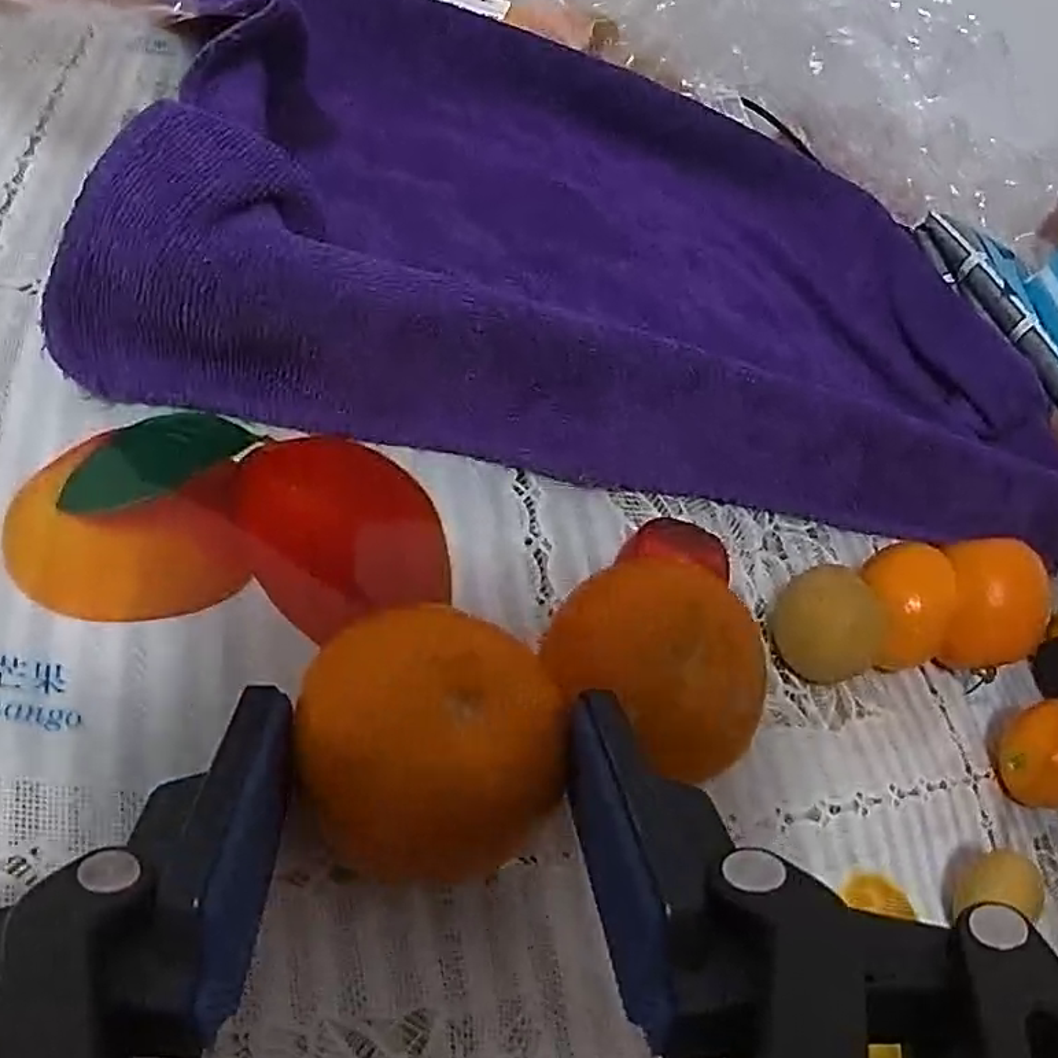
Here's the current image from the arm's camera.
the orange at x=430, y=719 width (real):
3.6 centimeters.
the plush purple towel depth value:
23.2 centimeters.
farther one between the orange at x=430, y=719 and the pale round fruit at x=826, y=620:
The pale round fruit.
